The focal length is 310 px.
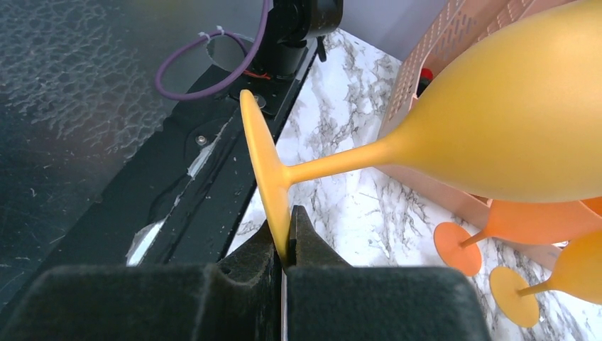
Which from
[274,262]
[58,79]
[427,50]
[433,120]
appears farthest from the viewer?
[427,50]

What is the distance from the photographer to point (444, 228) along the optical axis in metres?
0.42

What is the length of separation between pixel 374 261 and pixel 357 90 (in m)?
0.31

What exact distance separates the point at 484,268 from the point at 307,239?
0.40m

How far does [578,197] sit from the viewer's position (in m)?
0.11

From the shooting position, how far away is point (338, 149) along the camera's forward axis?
43.2cm

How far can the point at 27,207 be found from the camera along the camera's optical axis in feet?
0.83

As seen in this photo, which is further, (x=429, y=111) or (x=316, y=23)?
(x=316, y=23)

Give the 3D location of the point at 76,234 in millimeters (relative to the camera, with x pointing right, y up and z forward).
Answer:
(-189, -52, 255)

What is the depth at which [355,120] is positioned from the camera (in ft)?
1.59

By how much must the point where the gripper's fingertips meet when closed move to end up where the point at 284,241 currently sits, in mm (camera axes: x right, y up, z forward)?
(-1, -3, -52)

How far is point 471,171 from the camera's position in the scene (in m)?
0.11

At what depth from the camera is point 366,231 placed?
369mm

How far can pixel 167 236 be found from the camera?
0.28m

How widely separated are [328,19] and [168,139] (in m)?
0.24

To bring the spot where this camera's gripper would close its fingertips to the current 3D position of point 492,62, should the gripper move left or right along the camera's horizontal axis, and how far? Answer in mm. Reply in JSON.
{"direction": "right", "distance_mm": 72}

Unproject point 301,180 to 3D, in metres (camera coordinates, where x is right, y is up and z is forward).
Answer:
(-0.001, -0.003, 0.126)

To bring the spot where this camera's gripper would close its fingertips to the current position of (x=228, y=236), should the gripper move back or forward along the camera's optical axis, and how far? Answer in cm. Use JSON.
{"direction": "forward", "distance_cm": 15.5}

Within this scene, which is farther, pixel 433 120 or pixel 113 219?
pixel 113 219

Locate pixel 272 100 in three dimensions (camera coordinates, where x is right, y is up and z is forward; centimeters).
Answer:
(-4.3, 10.1, 43.4)

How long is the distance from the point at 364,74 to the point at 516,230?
1.217 feet

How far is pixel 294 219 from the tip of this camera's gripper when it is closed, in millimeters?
29

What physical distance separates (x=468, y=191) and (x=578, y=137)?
0.04m

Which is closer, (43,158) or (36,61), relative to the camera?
(43,158)

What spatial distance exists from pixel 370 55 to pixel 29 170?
57.3cm

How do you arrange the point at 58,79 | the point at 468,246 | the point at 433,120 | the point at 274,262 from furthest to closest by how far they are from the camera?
1. the point at 468,246
2. the point at 58,79
3. the point at 433,120
4. the point at 274,262

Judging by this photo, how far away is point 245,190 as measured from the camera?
0.34 metres
